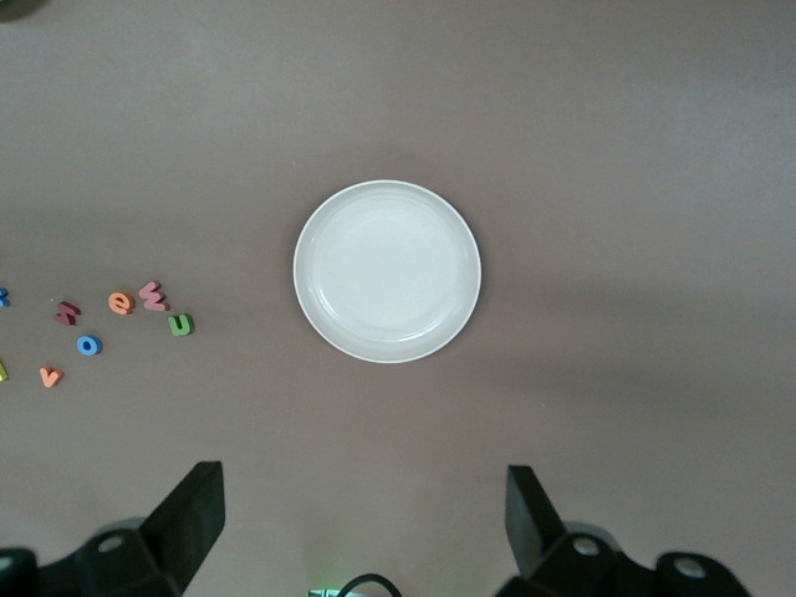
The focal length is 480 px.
(1) I need the width of the plate @ (386, 260). [inches]
Solution: It measures about 7.8 inches.
(2) From the camera, how far is the plate @ (386, 260) in inches?
Solution: That's 20.7 inches.
